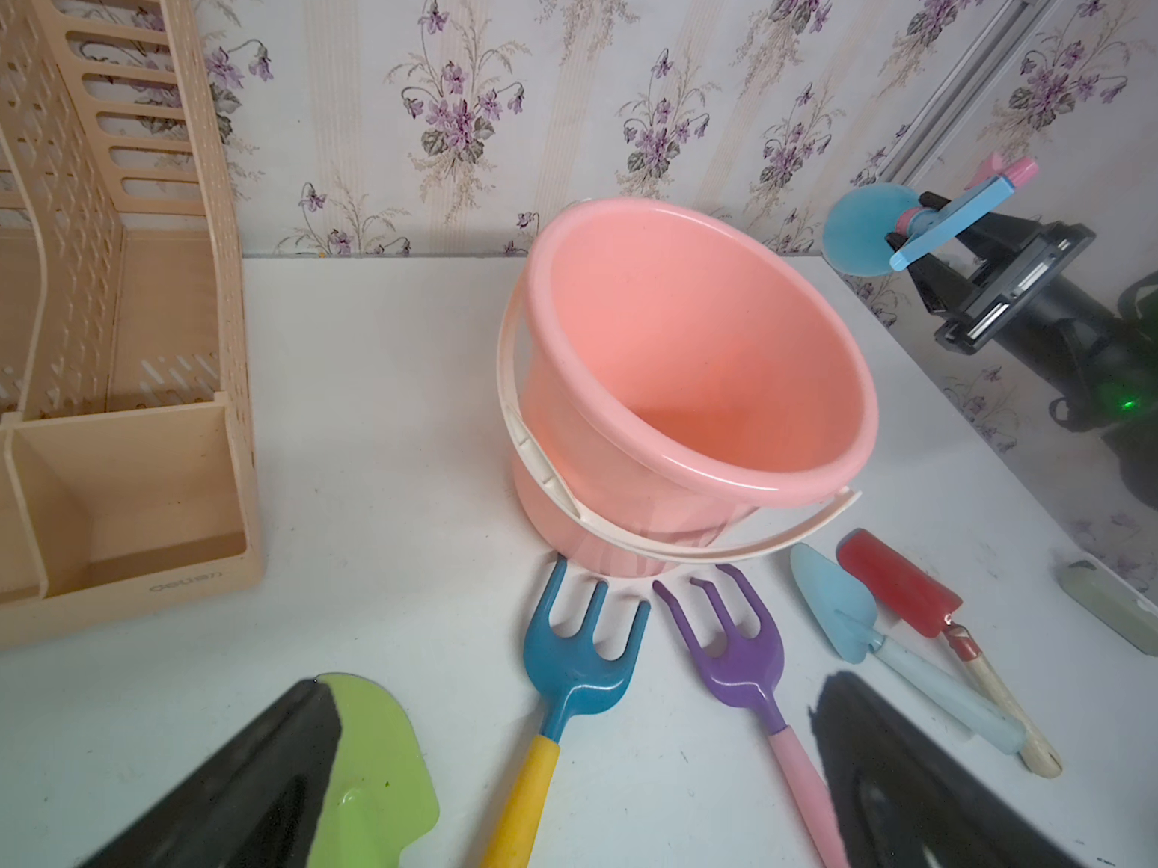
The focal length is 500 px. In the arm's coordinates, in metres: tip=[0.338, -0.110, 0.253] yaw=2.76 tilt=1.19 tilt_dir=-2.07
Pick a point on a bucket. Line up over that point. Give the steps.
Bucket: pixel (701, 402)
Where the gripper would land: (447, 809)
Error right in the picture ≈ 0.158 m
Error up in the picture ≈ 0.257 m
Picture right, in the arm's axes = (cos(yaw), sin(yaw)) = (cos(2.76), sin(2.76)) = (-0.928, 0.372)
Picture up, in the arm's axes = (-sin(yaw), cos(yaw)) = (-0.372, -0.928)
Move = error right × picture right + error up × picture up = 0.158 × (-0.928, 0.372) + 0.257 × (-0.372, -0.928) = (-0.242, -0.180) m
Goal = tip + move = (0.338, -0.110) + (-0.242, -0.180) = (0.096, -0.290) m
Distance to move = √((-0.242)² + (-0.180)²) = 0.302 m
Lined up to begin with (within 0.02 m)? 0.302 ≥ 0.02, so no
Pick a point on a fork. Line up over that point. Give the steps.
Fork: pixel (740, 676)
Where the gripper would land: (447, 809)
Error right in the picture ≈ 0.185 m
Error up in the picture ≈ 0.073 m
Picture right, in the arm's axes = (cos(yaw), sin(yaw)) = (cos(2.76), sin(2.76)) = (-0.928, 0.372)
Picture up, in the arm's axes = (-sin(yaw), cos(yaw)) = (-0.372, -0.928)
Move = error right × picture right + error up × picture up = 0.185 × (-0.928, 0.372) + 0.073 × (-0.372, -0.928) = (-0.199, 0.001) m
Goal = tip + move = (0.338, -0.110) + (-0.199, 0.001) = (0.139, -0.109) m
Distance to move = √((-0.199)² + 0.001²) = 0.199 m
Lined up to begin with (within 0.02 m)? 0.199 ≥ 0.02, so no
